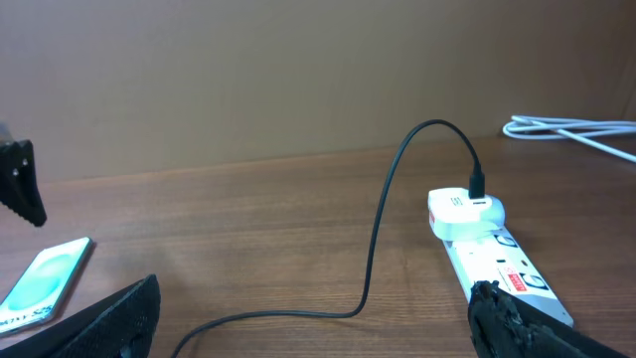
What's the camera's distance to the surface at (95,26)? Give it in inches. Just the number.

21.1

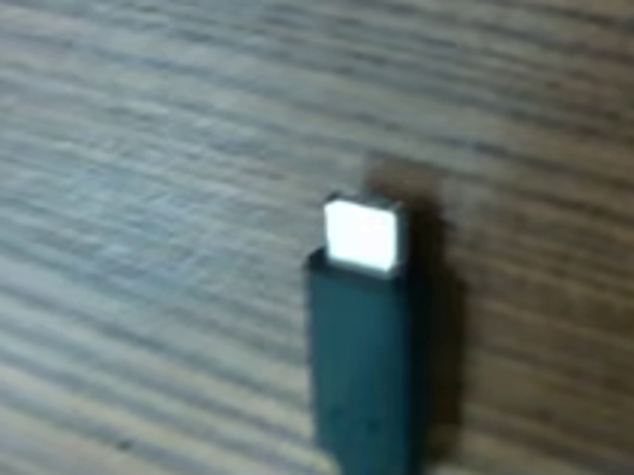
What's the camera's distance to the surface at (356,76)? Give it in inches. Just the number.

3.6

